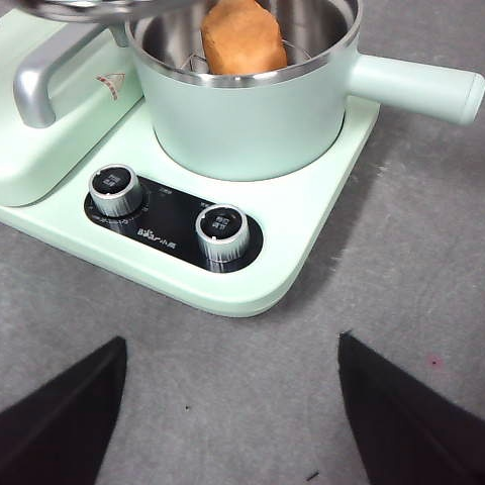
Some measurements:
Which direction, left or right, would the pot handle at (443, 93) travel in this view if relocated farther from the gripper on the same side?
(1) left
(2) right
2
Scanning the image from left to right, would you reach the pot handle after or before the gripper?
(1) after
(2) before
1
